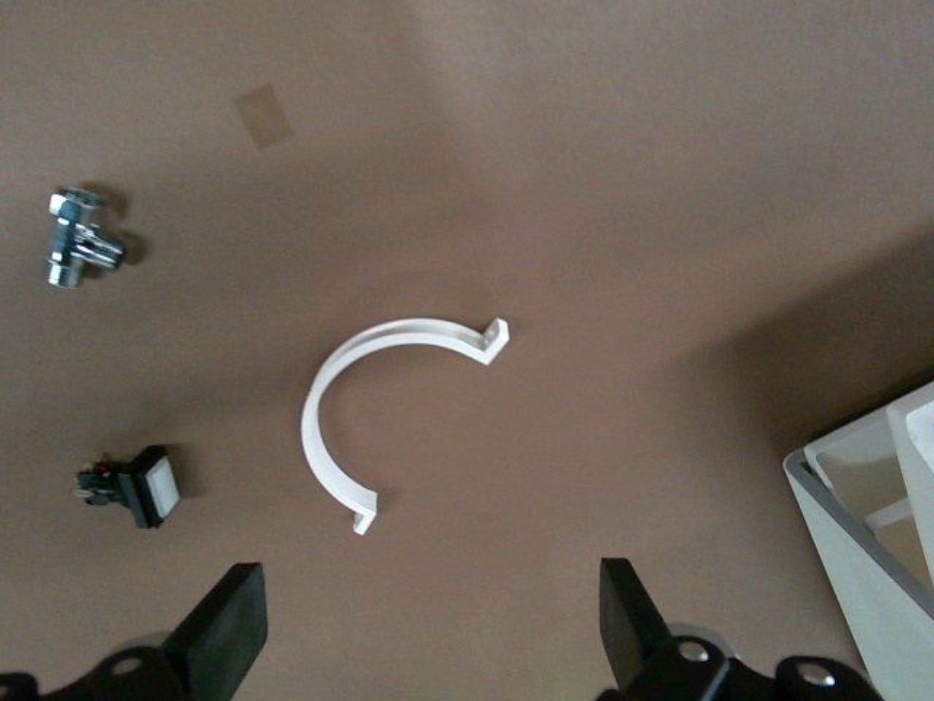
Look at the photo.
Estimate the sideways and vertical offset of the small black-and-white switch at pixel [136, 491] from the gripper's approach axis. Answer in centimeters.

left by 22.0 cm and down by 4.9 cm

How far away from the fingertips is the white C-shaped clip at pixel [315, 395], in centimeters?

24.8 cm

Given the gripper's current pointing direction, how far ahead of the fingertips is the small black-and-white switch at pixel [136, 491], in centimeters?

21.6 cm

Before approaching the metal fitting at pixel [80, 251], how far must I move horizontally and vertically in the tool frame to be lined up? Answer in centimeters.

left by 22.0 cm and up by 10.9 cm

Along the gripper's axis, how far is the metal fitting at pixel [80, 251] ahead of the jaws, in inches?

6.9 in

